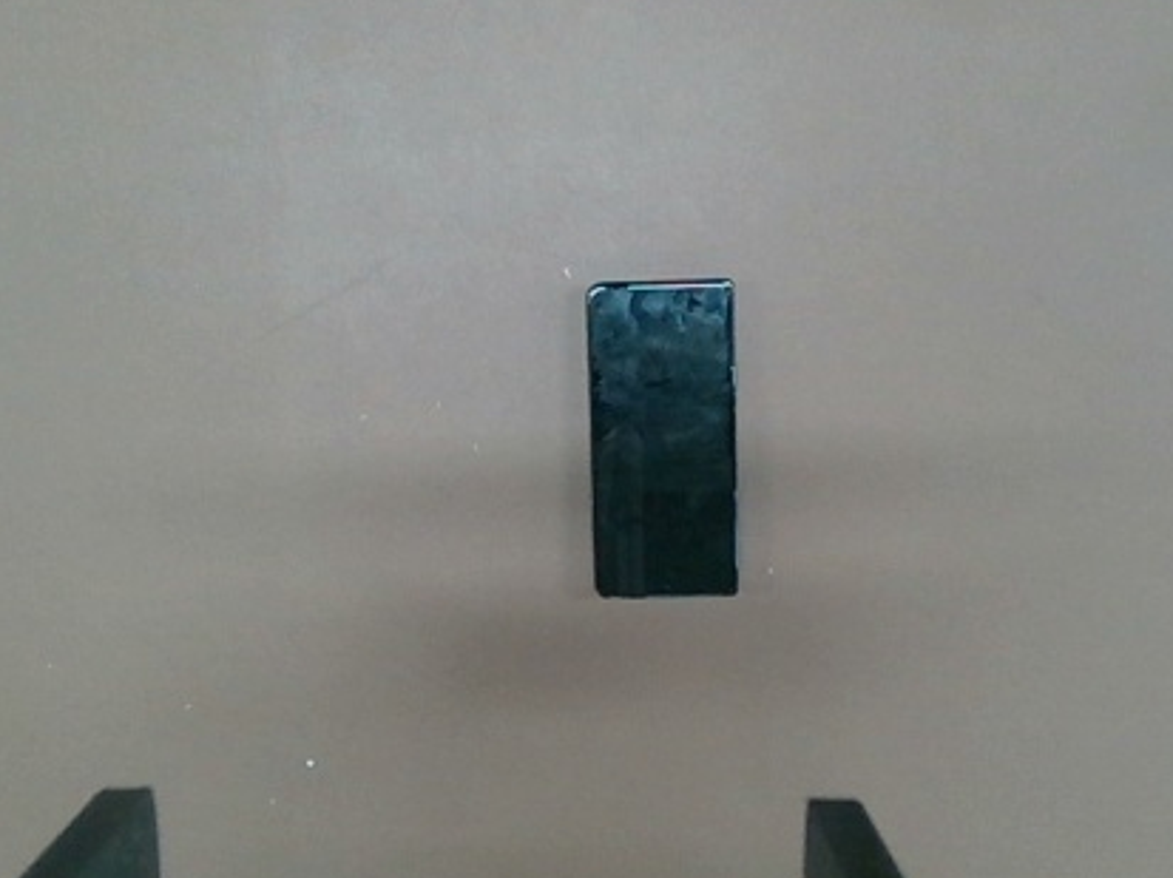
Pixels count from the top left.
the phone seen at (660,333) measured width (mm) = 70
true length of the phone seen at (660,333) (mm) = 155
